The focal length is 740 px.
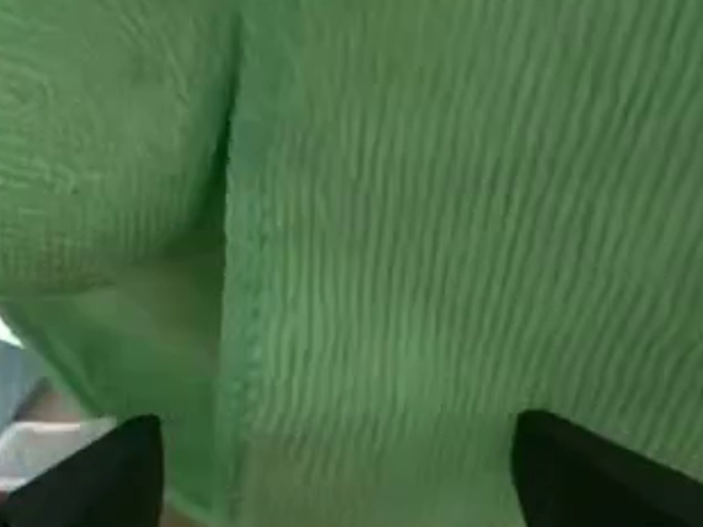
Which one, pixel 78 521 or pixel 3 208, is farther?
pixel 3 208

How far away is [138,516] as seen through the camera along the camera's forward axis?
0.276 feet

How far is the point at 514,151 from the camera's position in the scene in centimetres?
9.8

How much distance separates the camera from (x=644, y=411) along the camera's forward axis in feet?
0.37

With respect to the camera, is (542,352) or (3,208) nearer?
(3,208)

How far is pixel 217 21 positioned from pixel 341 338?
1.78 inches

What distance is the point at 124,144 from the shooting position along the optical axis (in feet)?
0.31

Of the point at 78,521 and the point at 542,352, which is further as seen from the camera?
the point at 542,352

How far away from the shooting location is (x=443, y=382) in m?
0.11

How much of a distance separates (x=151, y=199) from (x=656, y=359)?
7.5cm

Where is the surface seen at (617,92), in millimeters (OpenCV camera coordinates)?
(32, -20, 95)

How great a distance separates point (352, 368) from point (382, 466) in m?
0.02

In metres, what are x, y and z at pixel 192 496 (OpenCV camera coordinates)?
(-0.032, 0.046, 0.142)

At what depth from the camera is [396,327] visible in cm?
10.6

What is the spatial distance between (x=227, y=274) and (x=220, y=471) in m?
0.03

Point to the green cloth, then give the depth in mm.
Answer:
(514,222), 102 mm

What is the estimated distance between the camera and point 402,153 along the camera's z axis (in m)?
0.10

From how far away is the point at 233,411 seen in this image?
0.11 meters
